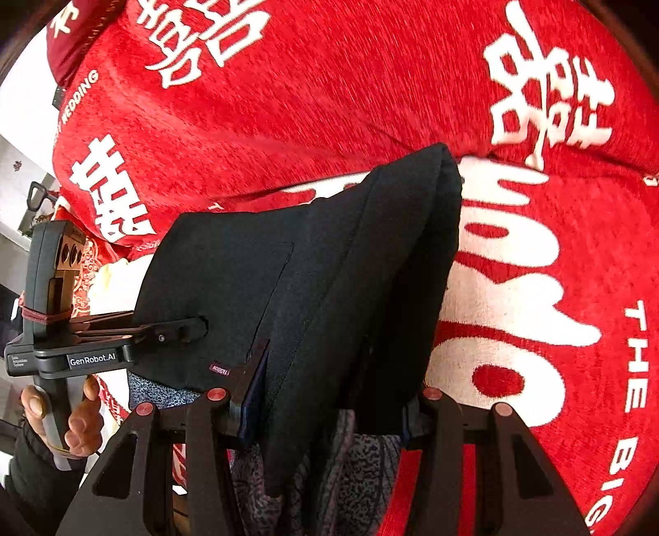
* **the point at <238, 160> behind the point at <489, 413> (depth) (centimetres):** 26.1
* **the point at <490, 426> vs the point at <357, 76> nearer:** point at <490, 426>
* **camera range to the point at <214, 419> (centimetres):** 6.8
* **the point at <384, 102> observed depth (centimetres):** 21.1
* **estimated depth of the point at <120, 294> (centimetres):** 52.7
